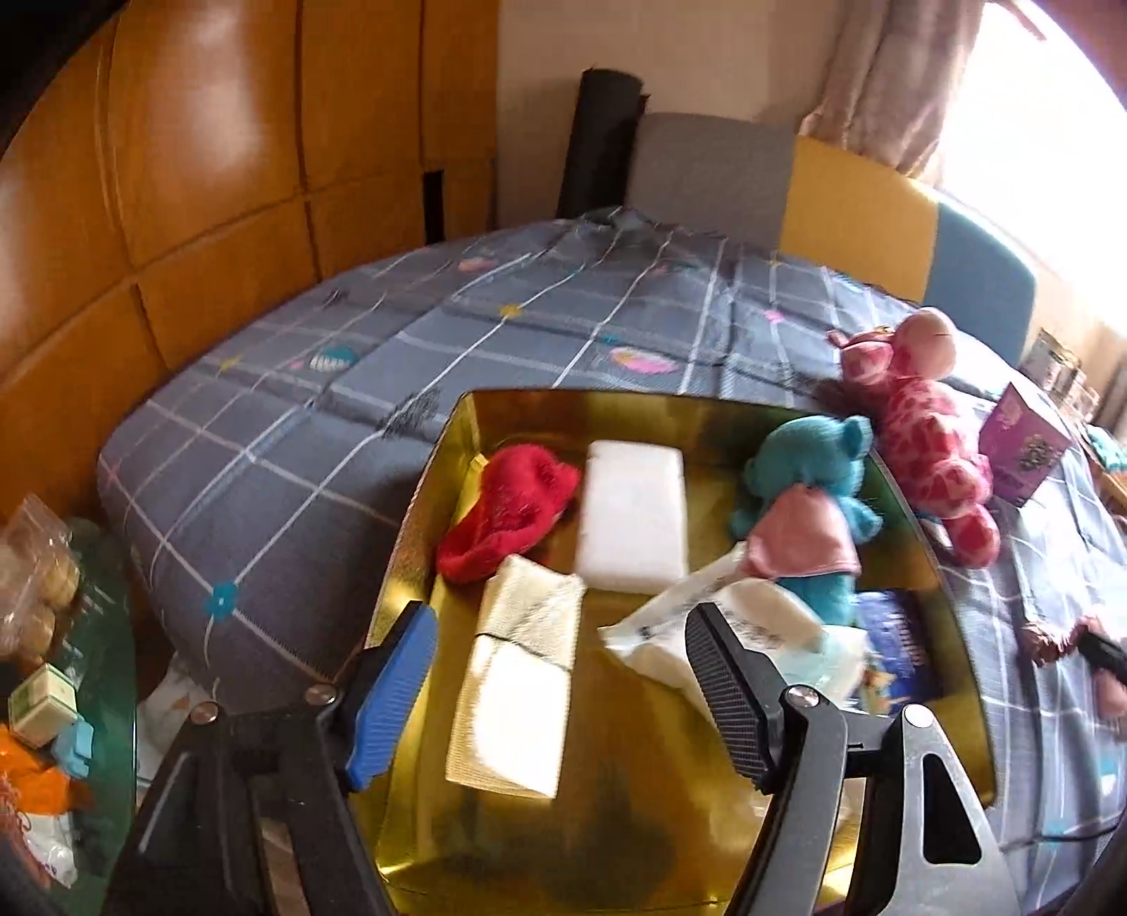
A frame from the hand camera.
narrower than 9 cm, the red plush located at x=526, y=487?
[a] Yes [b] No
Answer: [a]
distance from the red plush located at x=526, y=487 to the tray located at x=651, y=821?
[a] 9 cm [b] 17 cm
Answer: [b]
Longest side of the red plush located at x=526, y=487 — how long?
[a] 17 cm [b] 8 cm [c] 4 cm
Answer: [b]
